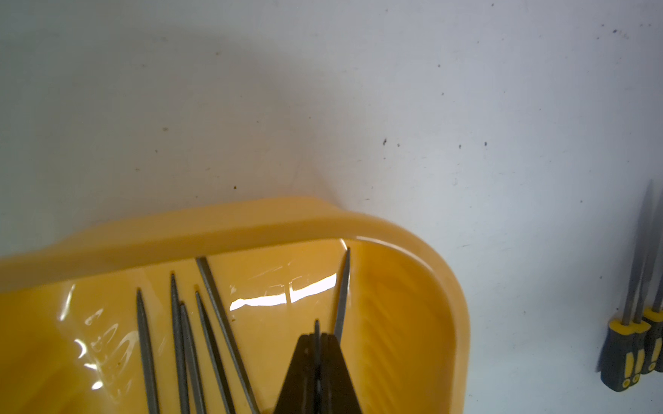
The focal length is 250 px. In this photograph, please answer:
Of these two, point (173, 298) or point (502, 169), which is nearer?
point (173, 298)

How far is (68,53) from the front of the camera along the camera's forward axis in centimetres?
8.7

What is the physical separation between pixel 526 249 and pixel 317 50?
0.179 meters

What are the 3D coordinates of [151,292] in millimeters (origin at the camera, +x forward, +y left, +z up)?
(115, 84, -37)

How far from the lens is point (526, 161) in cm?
15.7

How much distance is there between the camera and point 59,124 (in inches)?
3.61

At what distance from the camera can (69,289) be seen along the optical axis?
0.344ft

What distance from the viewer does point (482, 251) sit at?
168 millimetres

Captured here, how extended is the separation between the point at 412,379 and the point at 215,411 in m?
0.111

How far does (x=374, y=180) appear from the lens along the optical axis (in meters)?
0.134

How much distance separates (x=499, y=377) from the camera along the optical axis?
21.0 centimetres

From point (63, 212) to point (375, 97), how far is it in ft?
0.467

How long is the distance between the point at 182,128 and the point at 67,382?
0.391 ft

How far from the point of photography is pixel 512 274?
0.181m

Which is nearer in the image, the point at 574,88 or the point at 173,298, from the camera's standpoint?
the point at 173,298

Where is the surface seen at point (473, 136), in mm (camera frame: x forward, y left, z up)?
(143, -78, 37)

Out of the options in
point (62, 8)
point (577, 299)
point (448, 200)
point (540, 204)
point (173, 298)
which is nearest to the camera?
point (62, 8)

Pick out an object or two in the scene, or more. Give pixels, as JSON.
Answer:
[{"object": "storage box", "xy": [238, 226]}]
